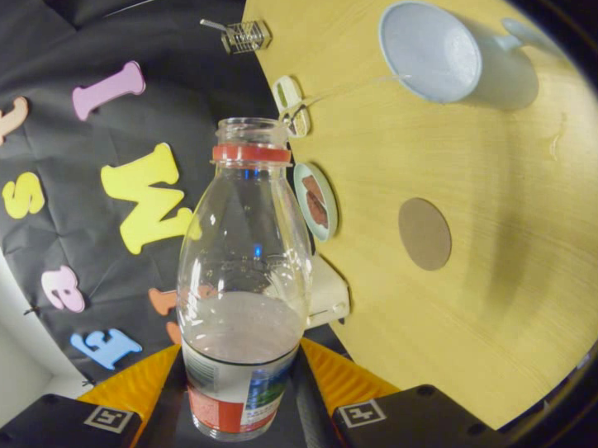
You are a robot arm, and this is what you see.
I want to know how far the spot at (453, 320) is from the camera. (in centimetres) I'd say 29.0 cm.
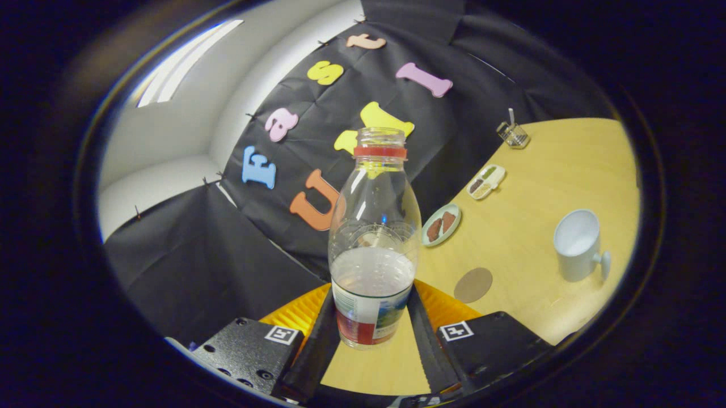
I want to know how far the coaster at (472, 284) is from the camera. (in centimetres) I'd say 31.9 cm.
